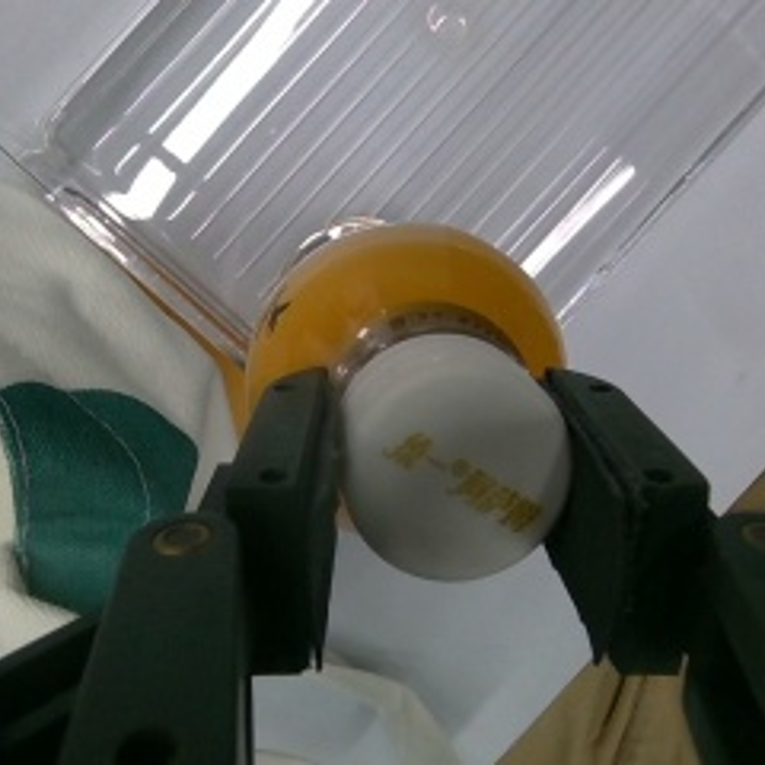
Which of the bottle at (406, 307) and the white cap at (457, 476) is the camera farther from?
bottle
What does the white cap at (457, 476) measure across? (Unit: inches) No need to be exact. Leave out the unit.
1
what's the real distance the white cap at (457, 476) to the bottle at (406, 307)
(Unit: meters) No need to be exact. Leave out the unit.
0.04
